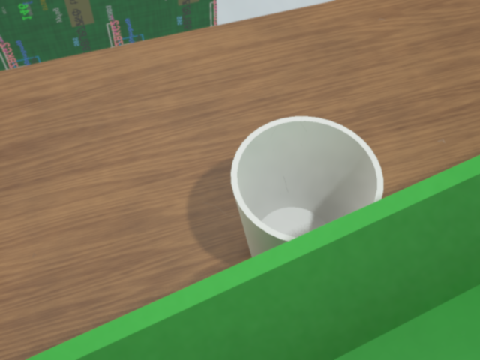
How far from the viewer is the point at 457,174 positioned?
20.3 centimetres

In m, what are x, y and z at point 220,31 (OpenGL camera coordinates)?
(-0.015, 0.115, -0.476)

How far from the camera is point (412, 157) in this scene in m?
0.414

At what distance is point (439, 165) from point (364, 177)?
0.107 m

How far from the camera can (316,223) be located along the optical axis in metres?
0.381

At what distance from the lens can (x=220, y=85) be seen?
0.446m

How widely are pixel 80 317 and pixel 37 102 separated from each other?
0.166m

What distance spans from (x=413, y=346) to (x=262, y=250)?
102 mm

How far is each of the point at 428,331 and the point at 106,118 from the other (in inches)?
9.84

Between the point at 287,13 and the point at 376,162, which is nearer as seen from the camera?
the point at 376,162

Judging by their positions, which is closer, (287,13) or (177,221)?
(177,221)

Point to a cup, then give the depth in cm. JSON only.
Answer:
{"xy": [301, 179], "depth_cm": 36.7}

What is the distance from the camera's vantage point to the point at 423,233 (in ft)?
0.745

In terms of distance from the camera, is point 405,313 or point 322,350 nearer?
point 322,350

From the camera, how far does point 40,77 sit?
1.467 ft

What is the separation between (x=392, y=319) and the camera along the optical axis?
0.324 m

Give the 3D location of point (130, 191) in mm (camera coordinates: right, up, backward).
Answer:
(-70, -7, -396)

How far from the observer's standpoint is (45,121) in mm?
426
